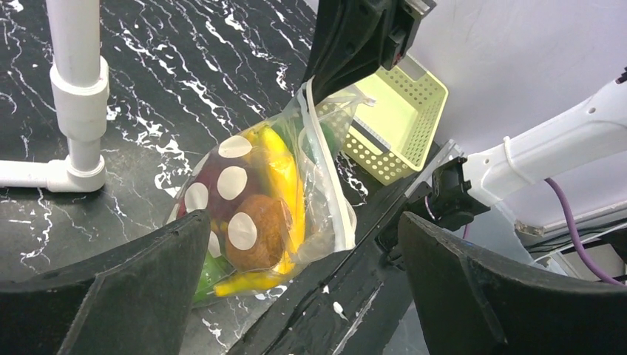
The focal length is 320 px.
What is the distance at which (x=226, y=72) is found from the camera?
53.1cm

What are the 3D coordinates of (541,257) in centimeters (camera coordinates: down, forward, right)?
(17.1, 70.7, 52.4)

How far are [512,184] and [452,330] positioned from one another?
38.6 cm

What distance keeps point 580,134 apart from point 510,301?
376 mm

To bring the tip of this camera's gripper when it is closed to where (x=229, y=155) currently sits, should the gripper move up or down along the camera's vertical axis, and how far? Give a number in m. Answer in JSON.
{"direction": "up", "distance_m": 0.039}

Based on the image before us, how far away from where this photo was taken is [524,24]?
0.57m

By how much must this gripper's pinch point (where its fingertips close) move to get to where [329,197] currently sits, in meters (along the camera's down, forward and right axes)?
(-0.006, 0.072, 0.017)

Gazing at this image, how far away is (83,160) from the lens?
0.976 ft

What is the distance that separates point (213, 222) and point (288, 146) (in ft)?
0.29

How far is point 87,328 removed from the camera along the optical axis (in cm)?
6.8

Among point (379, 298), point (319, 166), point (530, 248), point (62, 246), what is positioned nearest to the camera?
point (319, 166)

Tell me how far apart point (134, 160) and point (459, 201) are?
0.43 metres

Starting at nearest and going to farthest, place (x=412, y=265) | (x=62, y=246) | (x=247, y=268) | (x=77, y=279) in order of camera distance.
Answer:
(x=77, y=279) → (x=412, y=265) → (x=247, y=268) → (x=62, y=246)

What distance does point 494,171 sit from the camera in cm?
41.4

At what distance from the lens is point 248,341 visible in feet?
1.20

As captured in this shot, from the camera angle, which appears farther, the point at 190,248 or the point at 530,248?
the point at 530,248

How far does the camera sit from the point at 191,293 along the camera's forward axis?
0.13 m

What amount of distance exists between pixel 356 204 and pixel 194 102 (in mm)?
301

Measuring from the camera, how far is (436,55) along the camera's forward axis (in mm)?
683

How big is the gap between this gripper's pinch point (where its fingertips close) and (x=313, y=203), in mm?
83

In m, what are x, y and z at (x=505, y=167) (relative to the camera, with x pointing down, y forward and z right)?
(-0.017, 0.403, 0.251)

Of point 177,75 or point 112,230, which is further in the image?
point 177,75

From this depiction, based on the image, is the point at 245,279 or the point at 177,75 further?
the point at 177,75

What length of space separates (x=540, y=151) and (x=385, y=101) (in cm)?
37.9

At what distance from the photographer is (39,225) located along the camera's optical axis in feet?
1.05

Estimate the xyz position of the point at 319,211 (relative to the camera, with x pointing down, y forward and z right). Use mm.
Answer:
(22, 226, 8)

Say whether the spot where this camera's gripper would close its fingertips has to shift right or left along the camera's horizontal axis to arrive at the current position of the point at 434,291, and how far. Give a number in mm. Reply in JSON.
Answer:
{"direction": "right", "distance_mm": 45}
